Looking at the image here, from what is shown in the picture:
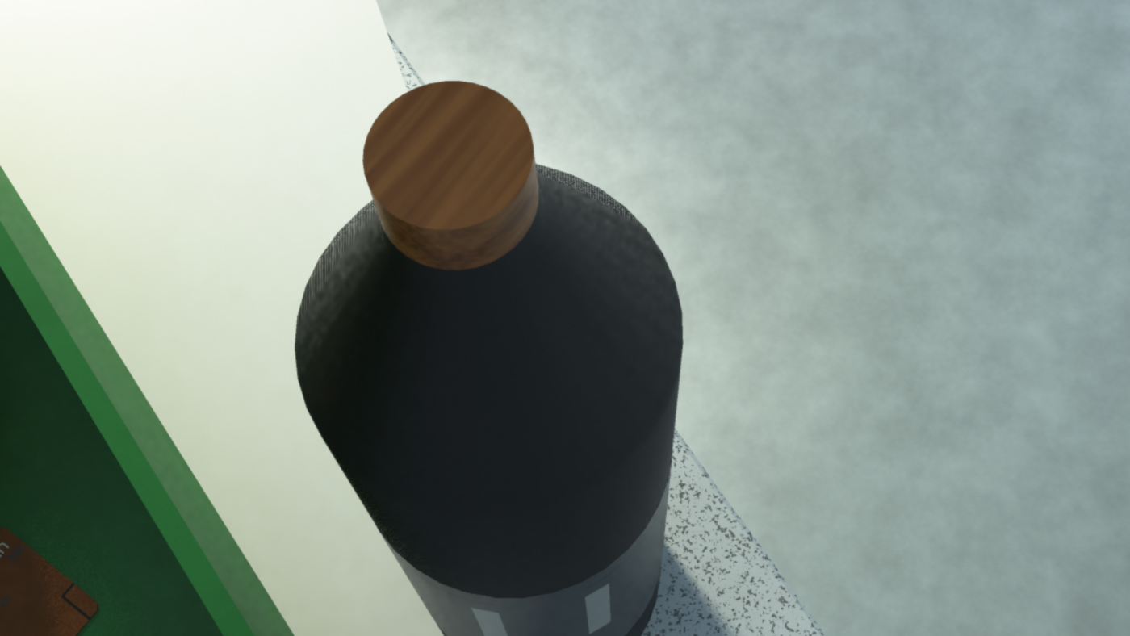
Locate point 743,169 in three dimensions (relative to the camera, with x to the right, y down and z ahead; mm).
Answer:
(201, -167, 1574)

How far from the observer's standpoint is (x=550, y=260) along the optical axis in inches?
10.57

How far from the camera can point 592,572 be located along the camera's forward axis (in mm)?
368

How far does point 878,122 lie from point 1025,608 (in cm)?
56.1

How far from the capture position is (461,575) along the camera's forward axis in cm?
35.3

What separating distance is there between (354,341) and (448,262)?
0.043m

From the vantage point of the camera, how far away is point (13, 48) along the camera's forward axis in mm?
635

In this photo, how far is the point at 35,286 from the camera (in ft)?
1.482

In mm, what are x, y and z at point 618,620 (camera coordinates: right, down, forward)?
(17, 97, 448)

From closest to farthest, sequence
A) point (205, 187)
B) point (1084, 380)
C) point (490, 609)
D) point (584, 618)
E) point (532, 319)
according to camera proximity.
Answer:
point (532, 319)
point (490, 609)
point (584, 618)
point (205, 187)
point (1084, 380)

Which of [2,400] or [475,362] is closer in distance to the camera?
[475,362]

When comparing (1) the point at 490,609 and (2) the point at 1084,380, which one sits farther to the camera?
(2) the point at 1084,380

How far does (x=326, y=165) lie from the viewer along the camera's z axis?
60.4cm

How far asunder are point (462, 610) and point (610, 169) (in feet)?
3.970

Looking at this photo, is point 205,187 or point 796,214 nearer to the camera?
point 205,187

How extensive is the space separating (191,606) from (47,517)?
70 millimetres

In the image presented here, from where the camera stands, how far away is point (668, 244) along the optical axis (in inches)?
60.62

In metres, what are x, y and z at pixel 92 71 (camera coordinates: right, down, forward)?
(-0.212, -0.111, 0.628)

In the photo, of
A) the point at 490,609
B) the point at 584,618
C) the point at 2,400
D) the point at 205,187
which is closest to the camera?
the point at 490,609

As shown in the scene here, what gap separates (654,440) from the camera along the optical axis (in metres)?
0.315

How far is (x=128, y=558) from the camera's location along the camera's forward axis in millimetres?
535

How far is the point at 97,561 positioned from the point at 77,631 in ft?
0.089

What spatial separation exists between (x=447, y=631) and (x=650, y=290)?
0.672 ft
